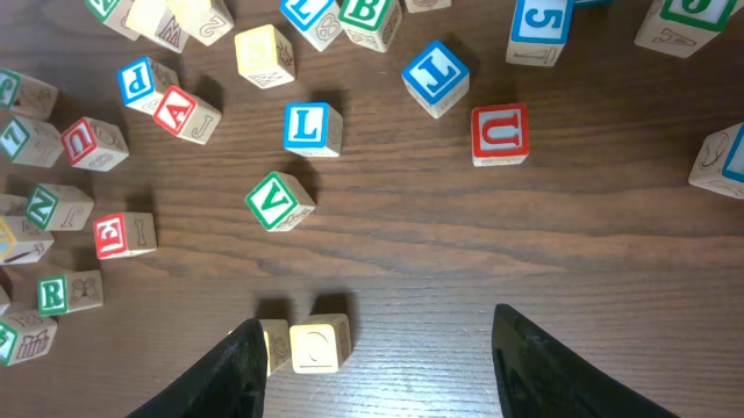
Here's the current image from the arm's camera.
Question: If this image were projected onto a thin screen and watched from in front of the screen, would the plain-looking yellow block @ 321,336 appear to the left or right of the red-lettered cube @ 94,144?
Answer: Right

Question: Counting everything to the gripper's right as seen by the camera, is the red-lettered cube @ 94,144 one of the things counted?
Answer: No

Question: A scanner reads this picture one horizontal line at a time, beginning with the top line. Which of the plain-looking yellow block @ 321,336 or the red-lettered cube @ 94,144 does it reach first?
Answer: The red-lettered cube

